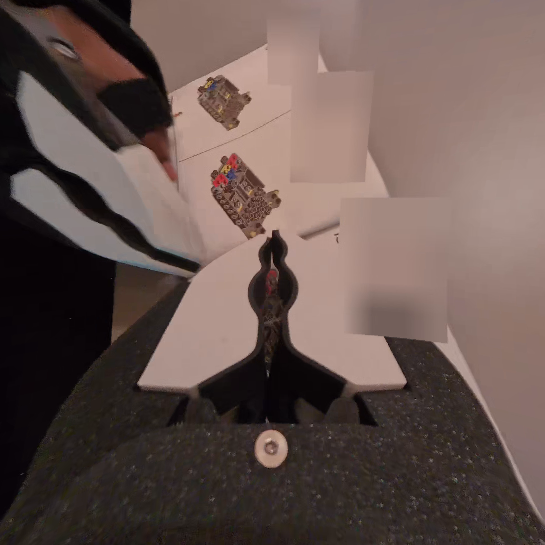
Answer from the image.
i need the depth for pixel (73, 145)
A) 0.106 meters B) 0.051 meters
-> A)
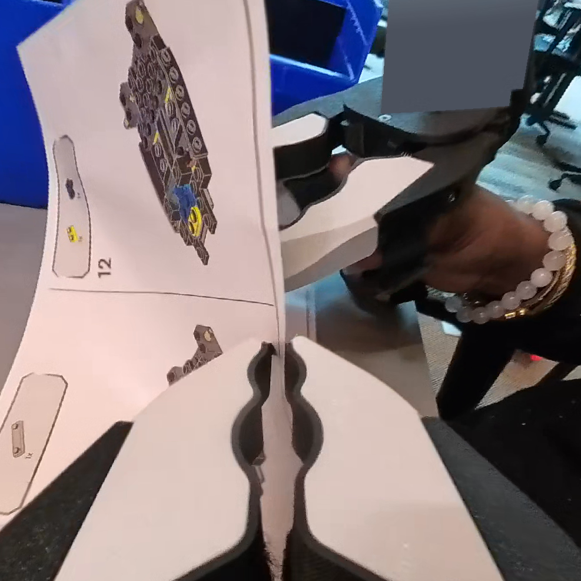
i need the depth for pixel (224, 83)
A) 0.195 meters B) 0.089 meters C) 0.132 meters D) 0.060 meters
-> C)
